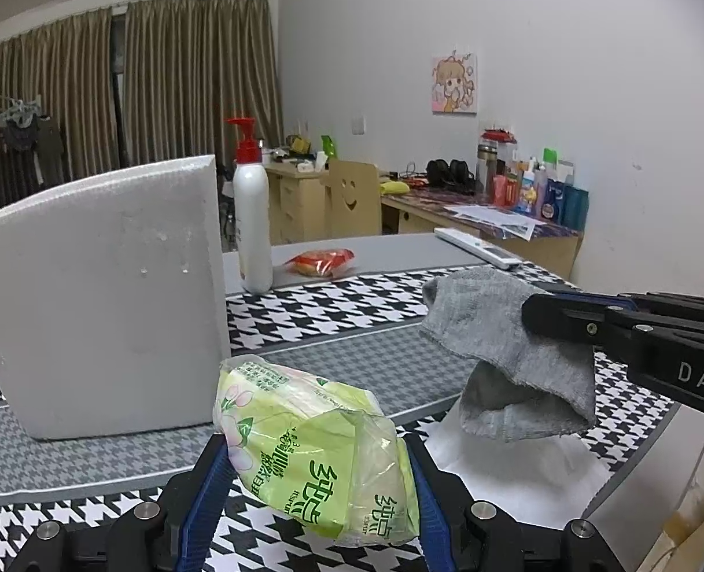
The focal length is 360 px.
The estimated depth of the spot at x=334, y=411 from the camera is 4 inches.
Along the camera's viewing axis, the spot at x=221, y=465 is 4 inches out.
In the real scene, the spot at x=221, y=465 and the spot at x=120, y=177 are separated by 5 inches, point to point.
